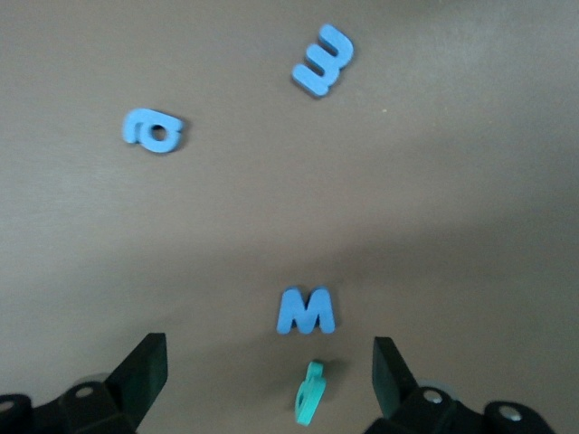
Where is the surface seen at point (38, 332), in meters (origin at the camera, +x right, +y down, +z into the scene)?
(-0.174, 0.077, 0.239)

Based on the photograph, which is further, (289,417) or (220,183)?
(289,417)

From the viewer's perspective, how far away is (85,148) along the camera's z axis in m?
0.22

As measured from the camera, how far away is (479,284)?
238 mm

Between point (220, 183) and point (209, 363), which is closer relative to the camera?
point (220, 183)

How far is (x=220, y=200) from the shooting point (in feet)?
0.74

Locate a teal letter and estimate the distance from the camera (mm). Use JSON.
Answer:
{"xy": [308, 393], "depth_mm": 224}

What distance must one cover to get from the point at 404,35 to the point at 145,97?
0.16 meters

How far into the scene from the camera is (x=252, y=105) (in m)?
0.22

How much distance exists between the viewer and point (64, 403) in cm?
10.3

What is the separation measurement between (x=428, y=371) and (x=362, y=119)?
18.0 cm

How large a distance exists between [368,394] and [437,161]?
16.9 centimetres

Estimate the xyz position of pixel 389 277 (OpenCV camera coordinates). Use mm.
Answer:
(65, 38, 236)

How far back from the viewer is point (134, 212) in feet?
0.74

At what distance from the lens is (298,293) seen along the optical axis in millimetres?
230

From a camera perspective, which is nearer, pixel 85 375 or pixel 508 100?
pixel 508 100

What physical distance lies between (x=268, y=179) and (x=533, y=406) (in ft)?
0.82

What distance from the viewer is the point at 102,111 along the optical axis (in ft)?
0.71
